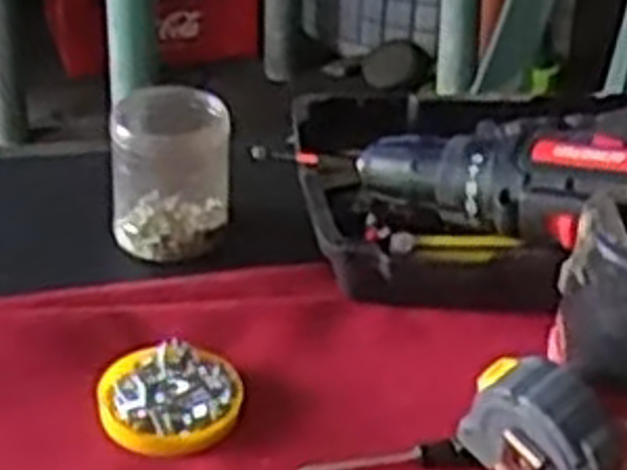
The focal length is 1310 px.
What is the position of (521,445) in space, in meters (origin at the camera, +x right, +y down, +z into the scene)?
(0.082, 0.083, 0.517)

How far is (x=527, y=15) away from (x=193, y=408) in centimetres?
119.4

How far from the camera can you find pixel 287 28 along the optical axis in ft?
8.767

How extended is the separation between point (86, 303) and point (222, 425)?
0.105 m

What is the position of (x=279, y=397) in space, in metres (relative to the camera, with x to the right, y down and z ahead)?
(-0.015, 0.073, 0.596)

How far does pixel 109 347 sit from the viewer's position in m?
0.607

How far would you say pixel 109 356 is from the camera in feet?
1.976

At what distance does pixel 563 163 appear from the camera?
0.615 m

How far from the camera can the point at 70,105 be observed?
2590 millimetres

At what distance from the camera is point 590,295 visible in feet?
1.746

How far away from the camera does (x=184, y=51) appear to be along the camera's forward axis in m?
2.600

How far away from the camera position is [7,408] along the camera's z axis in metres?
0.572

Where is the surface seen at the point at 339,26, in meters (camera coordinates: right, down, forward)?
(0.054, -0.429, 2.674)

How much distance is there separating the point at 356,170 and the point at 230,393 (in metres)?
0.168

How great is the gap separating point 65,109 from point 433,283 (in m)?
2.036

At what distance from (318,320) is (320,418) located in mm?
69

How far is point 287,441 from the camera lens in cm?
57.2
